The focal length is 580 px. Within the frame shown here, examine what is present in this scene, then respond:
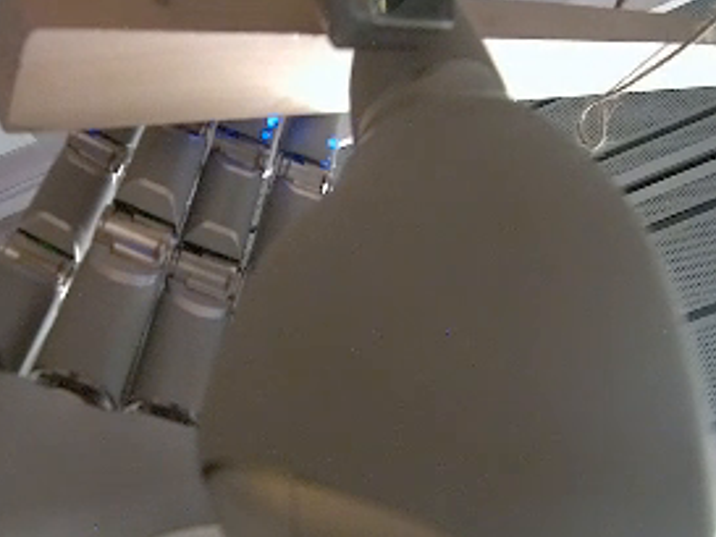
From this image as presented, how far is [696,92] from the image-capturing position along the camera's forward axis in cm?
155.3

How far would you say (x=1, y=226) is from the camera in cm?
75.8

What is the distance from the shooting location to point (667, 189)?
58.39 inches

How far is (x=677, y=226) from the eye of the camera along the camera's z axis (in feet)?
4.770
